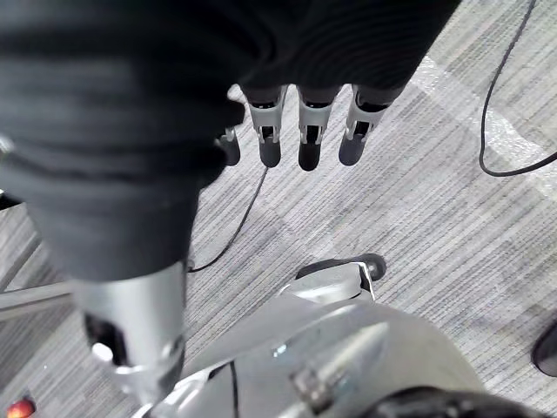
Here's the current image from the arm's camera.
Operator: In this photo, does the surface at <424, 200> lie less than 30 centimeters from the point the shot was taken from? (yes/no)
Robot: No.
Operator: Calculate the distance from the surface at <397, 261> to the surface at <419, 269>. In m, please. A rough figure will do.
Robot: 0.04 meters.
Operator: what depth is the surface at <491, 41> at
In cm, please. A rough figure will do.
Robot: 50 centimeters.
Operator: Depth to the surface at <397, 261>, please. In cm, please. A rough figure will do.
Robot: 54 centimeters.
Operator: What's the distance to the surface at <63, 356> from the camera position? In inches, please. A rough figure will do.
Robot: 29 inches.
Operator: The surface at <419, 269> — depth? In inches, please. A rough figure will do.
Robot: 21 inches.
